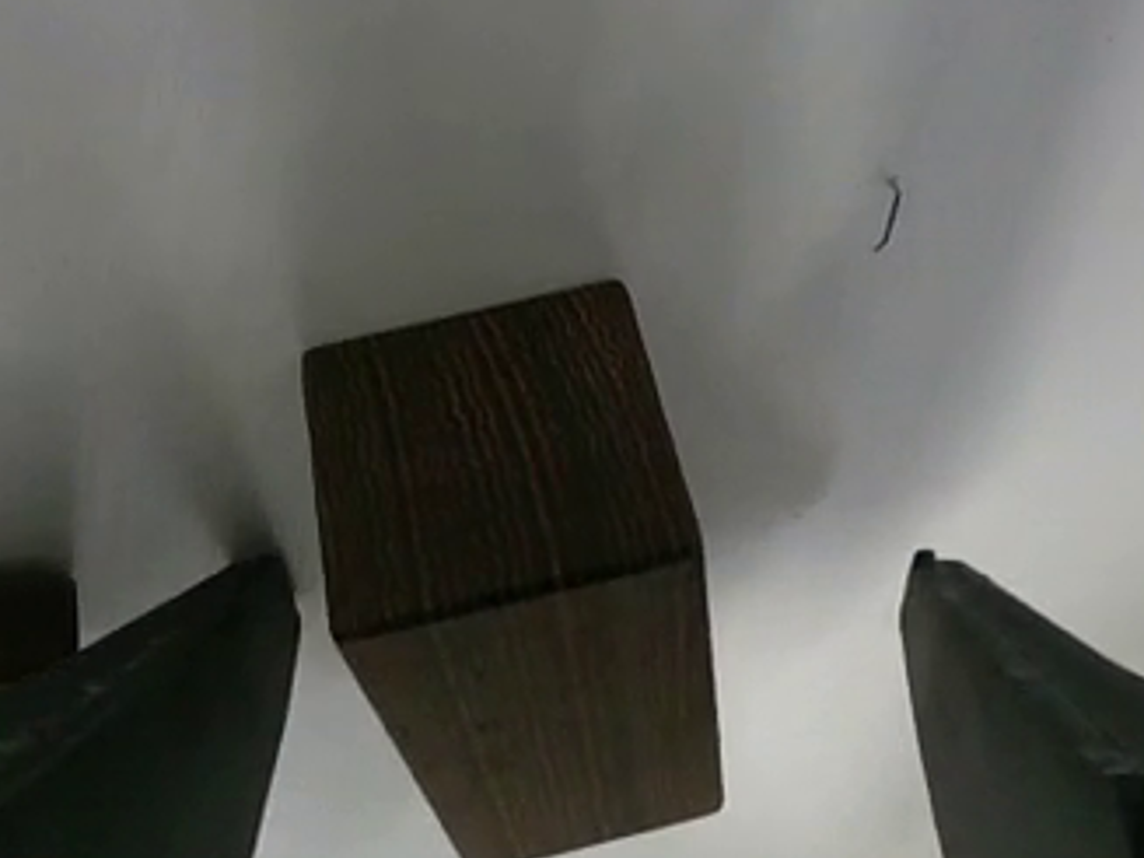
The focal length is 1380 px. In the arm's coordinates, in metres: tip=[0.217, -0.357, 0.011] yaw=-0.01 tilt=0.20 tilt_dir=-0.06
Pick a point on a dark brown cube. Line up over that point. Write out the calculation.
Dark brown cube: at (509, 527)
Spot straight below the gripper: (588, 578)
Gap right in the image ≈ -0.008 m
Gap up in the image ≈ 0.036 m
Image right, in the arm's axes = (cos(yaw), sin(yaw)) = (cos(-0.01), sin(-0.01)) = (1.000, -0.010)
Image up, in the arm's axes = (-sin(yaw), cos(yaw)) = (0.010, 1.000)
Move = gap right × image right + gap up × image up = -0.008 × (1.000, -0.010) + 0.036 × (0.010, 1.000) = (-0.008, 0.036) m
New position = tip + move = (0.217, -0.357) + (-0.008, 0.036) = (0.209, -0.321) m
Distance to move = √((-0.008)² + 0.036²) = 0.037 m
Lined up before moving (within 0.02 m)? 0.037 ≥ 0.02, so no
